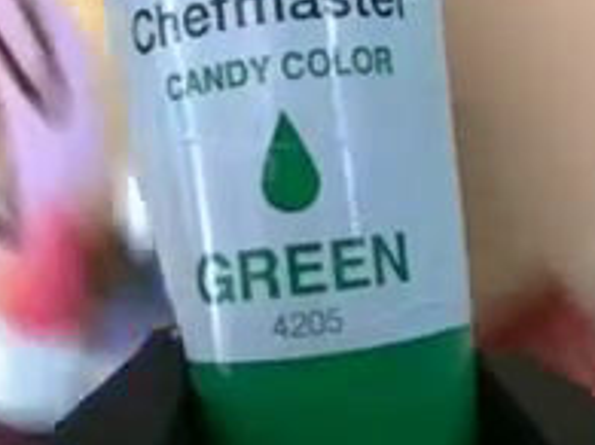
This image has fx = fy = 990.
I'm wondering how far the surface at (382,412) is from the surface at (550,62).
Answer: around 0.121 metres
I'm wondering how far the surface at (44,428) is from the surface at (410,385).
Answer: around 0.115 metres
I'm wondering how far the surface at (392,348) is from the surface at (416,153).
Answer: around 0.018 metres
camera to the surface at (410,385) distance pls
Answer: around 0.088 metres
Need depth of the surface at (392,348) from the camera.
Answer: around 0.087 metres
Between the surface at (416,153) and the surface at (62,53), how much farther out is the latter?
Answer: around 0.100 metres
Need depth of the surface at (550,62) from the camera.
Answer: around 0.190 metres
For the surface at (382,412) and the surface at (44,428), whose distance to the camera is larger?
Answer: the surface at (44,428)
